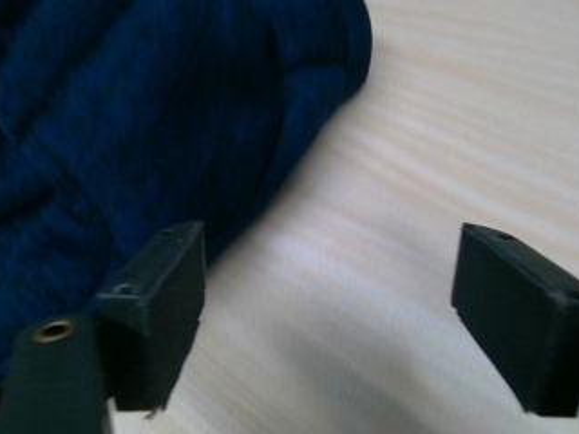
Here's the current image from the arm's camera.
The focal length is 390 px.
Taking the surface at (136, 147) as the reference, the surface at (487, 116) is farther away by 4.5 centimetres.
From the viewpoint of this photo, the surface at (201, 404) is 12.6 centimetres away.
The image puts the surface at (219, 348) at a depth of 13.4 centimetres.
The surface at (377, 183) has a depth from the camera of 16.5 centimetres.
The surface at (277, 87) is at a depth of 15.6 centimetres.
